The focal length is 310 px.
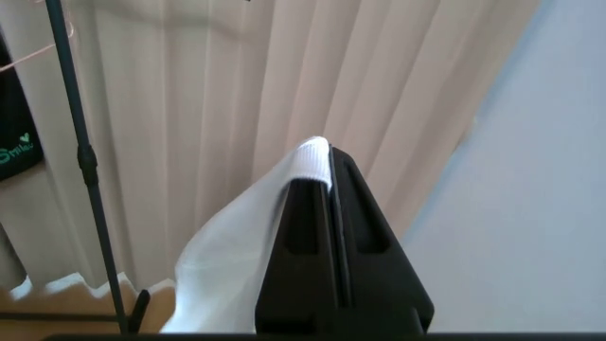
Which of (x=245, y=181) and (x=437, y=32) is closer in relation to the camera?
(x=437, y=32)

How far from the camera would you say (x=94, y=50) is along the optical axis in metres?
0.706

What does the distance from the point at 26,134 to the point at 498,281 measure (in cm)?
122.2

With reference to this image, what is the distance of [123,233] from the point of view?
1012 millimetres

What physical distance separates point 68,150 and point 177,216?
1.187ft

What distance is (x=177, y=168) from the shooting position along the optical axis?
0.921 meters

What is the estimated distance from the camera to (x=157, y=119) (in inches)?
33.66

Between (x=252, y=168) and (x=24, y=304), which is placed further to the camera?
(x=24, y=304)

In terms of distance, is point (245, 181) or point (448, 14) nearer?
point (448, 14)

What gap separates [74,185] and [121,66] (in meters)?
0.431

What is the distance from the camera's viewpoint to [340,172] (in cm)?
11.9

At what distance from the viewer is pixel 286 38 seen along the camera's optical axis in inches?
27.55

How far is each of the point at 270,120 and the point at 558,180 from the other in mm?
642

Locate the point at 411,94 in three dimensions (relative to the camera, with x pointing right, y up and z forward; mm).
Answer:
(275, 193, 767)

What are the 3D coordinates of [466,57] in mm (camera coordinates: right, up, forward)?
(388, 268, 719)

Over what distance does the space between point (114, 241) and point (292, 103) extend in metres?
0.802

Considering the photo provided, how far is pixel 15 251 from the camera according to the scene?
1033mm

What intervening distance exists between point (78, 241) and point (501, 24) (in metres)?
1.346

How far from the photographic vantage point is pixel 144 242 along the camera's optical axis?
1.058 m

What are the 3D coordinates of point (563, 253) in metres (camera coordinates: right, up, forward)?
(0.497, -0.154, 0.579)

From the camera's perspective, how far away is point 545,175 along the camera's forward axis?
24.66 inches
